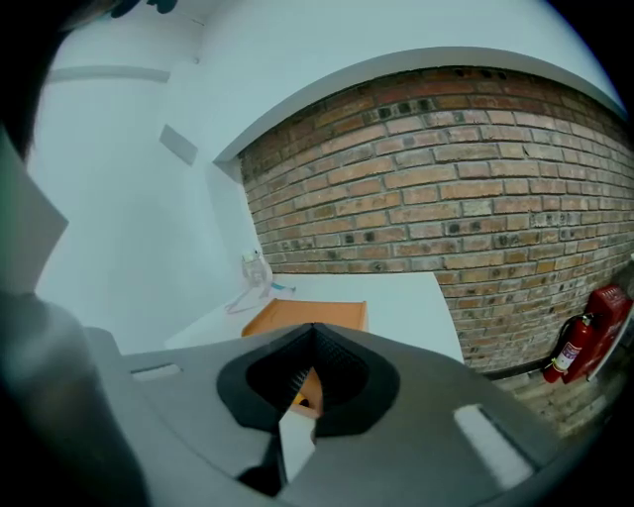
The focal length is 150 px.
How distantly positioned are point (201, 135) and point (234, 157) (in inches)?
8.26

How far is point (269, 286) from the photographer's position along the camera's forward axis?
0.657 m

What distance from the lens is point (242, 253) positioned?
72.0 cm

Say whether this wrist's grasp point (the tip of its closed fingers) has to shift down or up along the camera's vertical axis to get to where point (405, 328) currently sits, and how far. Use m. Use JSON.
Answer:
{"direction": "down", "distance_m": 0.121}

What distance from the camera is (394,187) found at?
0.432 metres

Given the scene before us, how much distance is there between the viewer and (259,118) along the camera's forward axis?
40.3 centimetres

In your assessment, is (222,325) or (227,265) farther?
(227,265)

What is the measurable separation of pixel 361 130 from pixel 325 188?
0.245m

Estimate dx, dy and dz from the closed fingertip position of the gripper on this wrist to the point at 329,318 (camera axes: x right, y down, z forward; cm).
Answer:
(3.5, 8.5, 18.2)

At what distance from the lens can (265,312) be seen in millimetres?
345

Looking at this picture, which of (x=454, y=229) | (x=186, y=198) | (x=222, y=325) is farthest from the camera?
(x=186, y=198)

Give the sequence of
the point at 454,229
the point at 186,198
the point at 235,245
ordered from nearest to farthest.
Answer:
1. the point at 454,229
2. the point at 186,198
3. the point at 235,245

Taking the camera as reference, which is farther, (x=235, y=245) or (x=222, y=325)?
(x=235, y=245)

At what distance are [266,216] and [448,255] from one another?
785mm

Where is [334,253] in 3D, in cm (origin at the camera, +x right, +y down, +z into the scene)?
(7.7, 1.2, 61.4)

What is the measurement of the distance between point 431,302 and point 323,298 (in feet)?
1.058

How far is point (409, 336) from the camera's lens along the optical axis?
259 millimetres

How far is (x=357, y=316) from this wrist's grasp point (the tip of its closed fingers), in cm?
20.3

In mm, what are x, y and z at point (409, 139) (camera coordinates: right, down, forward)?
(296, -353, 358)

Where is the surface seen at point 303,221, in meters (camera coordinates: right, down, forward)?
(-0.052, -0.128, 0.632)

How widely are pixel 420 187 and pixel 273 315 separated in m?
0.563

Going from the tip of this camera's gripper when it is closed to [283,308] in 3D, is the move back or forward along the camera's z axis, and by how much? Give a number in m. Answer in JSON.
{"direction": "forward", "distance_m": 0.248}

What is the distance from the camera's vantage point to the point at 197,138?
0.504 metres

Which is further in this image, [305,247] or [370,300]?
[305,247]

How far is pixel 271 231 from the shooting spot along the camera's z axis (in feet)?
2.404

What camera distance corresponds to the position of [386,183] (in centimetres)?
44.0

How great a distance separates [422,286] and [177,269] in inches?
35.09
